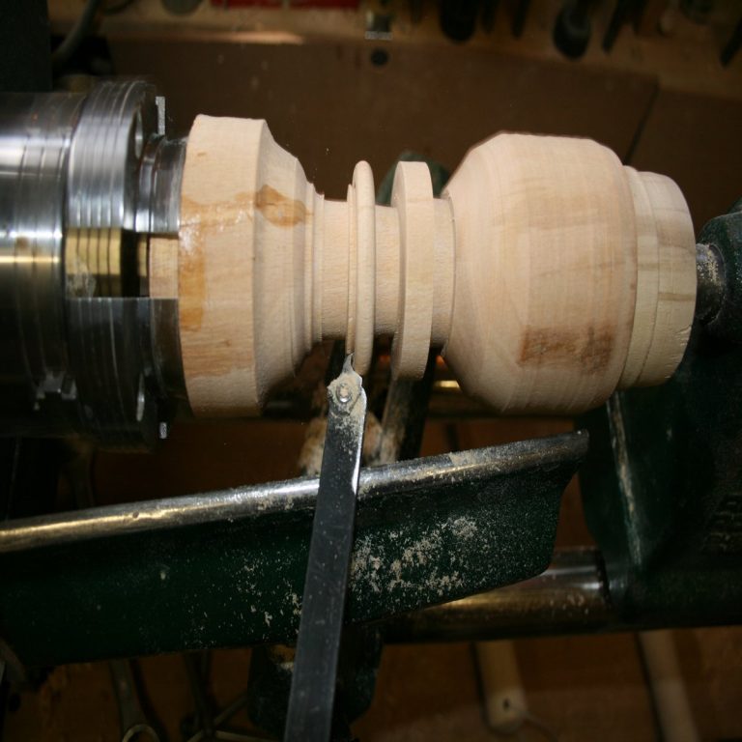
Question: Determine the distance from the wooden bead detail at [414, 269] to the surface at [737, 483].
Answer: 16.8 centimetres

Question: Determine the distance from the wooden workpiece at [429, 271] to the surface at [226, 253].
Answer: 6.6 centimetres

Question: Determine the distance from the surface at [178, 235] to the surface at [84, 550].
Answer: 12.0 centimetres

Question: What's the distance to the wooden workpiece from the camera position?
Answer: 31.9 centimetres

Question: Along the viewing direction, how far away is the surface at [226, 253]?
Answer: 29.9 centimetres

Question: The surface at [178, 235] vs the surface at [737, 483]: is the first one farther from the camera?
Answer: no

